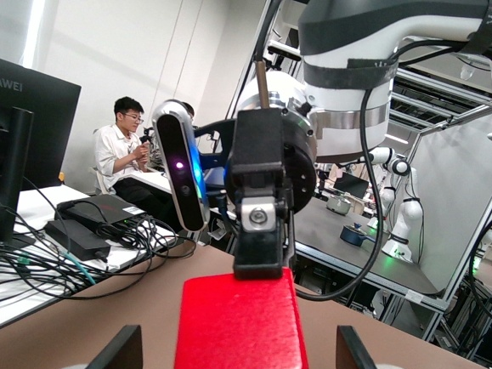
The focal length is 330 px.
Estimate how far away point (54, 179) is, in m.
0.999
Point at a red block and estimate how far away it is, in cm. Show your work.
Pixel: (240, 354)
Endpoints: (178, 337), (302, 337)
Apparent size = 302 - 178 = 124 px
True size ≈ 5.3 cm
Distance = focal length * true size / apparent size = 330 * 5.3 / 124 = 14.1 cm
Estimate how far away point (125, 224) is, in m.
1.062
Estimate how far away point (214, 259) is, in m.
1.163
